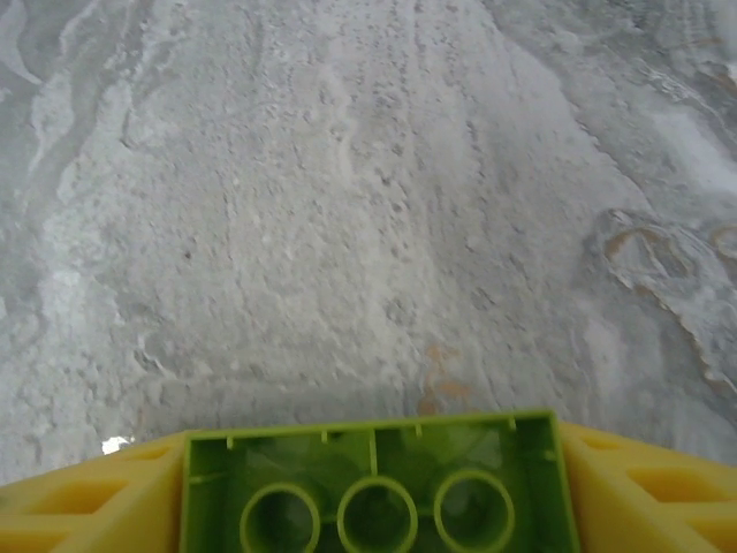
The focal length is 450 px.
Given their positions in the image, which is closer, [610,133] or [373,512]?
[373,512]

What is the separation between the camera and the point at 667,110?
12.5 cm

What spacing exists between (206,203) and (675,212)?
0.121 meters

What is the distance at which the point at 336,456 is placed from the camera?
9.0cm

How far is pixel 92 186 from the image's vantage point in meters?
0.119

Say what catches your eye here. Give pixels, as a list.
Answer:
- lime green lego (371, 490)

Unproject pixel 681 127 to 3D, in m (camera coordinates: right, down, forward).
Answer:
(0.086, -0.042, 0.123)

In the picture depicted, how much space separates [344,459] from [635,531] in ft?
0.166

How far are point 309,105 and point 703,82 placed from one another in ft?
0.373

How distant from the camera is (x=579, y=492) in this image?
0.247ft

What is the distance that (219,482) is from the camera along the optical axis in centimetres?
9.1

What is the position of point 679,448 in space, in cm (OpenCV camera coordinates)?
(6.7, 3.7, 9.6)

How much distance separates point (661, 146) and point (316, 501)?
12.4 centimetres

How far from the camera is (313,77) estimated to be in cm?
13.0

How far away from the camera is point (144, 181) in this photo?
0.119 metres

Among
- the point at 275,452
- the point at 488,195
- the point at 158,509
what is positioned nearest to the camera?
the point at 158,509

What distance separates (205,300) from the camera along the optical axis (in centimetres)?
10.8

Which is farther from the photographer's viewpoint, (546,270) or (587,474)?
(546,270)
